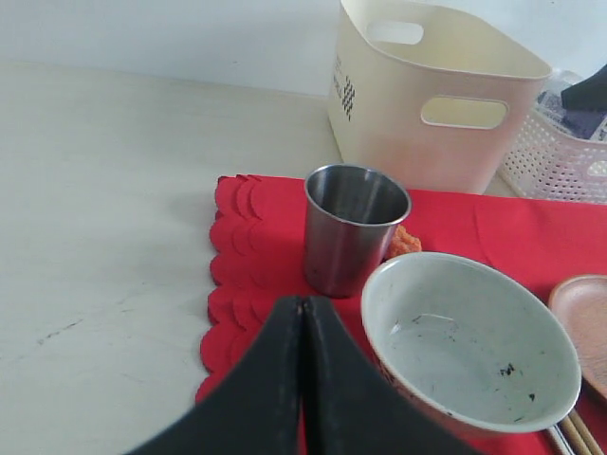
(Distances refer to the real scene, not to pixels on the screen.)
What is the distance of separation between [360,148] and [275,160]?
9.5cm

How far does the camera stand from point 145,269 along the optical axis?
35.2 cm

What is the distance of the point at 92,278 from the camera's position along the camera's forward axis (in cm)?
33.8

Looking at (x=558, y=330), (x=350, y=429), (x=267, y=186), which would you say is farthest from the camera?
(x=267, y=186)

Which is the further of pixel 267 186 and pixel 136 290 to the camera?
pixel 267 186

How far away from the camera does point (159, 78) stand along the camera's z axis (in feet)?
2.116

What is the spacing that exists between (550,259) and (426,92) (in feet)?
0.608

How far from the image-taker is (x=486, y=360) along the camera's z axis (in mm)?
307

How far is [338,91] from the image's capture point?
0.550m

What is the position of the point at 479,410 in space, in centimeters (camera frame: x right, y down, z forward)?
(10.5, 12.1, 28.0)

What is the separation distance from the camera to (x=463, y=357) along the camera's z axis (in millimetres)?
312

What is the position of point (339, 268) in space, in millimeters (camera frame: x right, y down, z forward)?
(26, 43, 319)

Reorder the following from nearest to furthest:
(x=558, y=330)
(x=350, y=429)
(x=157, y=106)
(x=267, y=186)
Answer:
(x=350, y=429) → (x=558, y=330) → (x=267, y=186) → (x=157, y=106)

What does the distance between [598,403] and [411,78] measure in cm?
27.3

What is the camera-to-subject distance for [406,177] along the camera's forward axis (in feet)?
1.531

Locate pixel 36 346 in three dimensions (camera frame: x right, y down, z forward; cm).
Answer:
(-16.2, 8.6, 28.9)

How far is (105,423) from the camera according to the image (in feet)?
0.842

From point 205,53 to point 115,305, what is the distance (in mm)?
417

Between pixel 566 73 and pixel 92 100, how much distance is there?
1.991 ft

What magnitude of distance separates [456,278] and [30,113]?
47.4 cm

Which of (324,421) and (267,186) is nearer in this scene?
(324,421)

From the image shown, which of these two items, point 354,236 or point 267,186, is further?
point 267,186

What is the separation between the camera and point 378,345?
0.827ft
